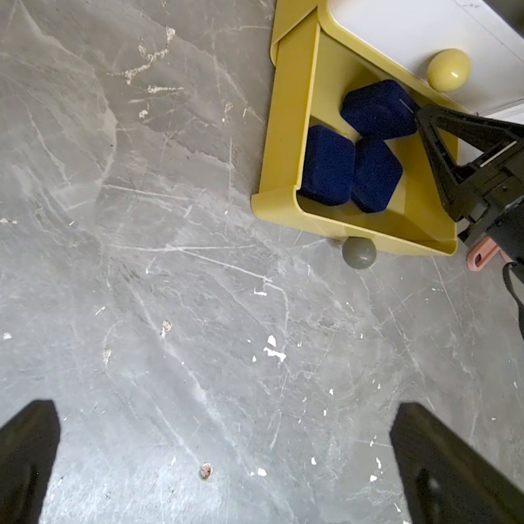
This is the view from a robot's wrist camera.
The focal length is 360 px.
What planar nudge makes the fingers point straight at the open yellow drawer @ 285,133? 5.2 cm to the right and 2.0 cm up
How far forward until the jaws are level with the open yellow drawer @ 285,133? 21.3 cm
